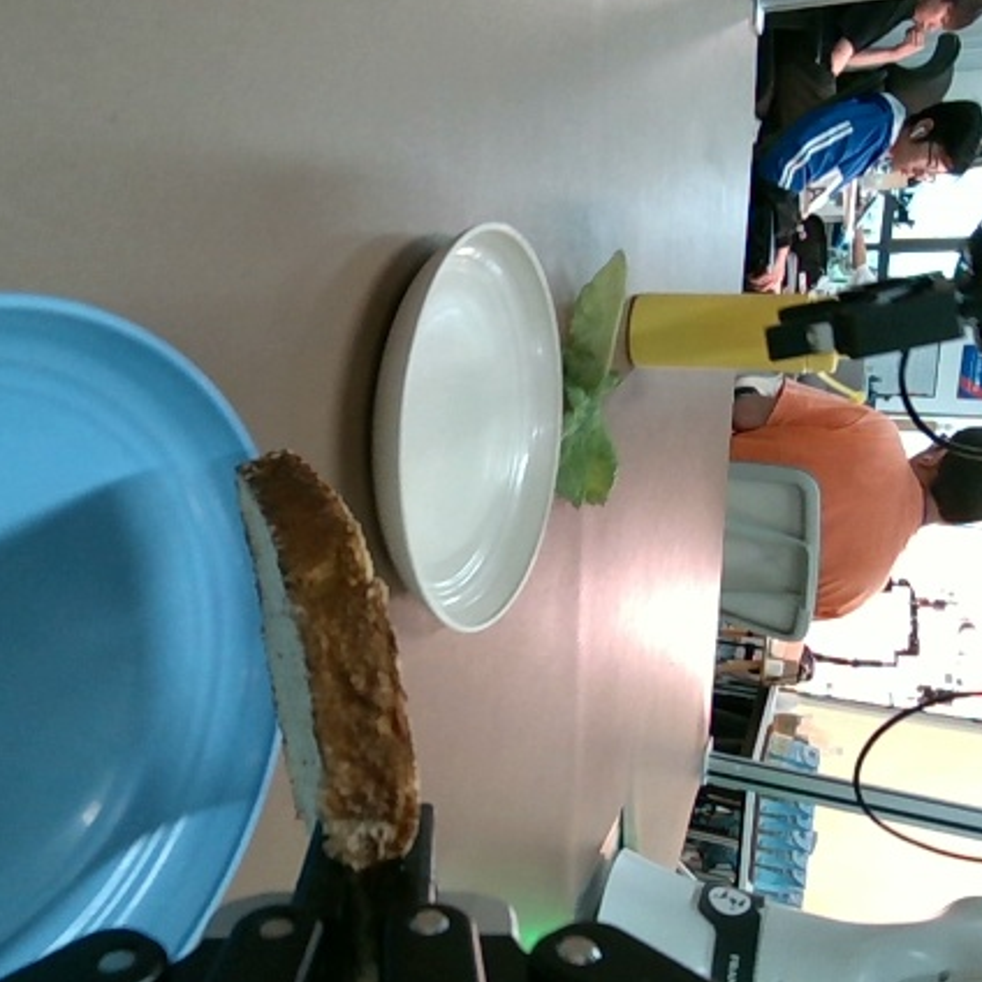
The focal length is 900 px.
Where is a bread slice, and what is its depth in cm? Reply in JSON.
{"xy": [325, 621], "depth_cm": 12.7}
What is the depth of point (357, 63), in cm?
35.5
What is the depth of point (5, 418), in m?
0.213
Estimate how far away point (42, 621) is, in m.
0.231
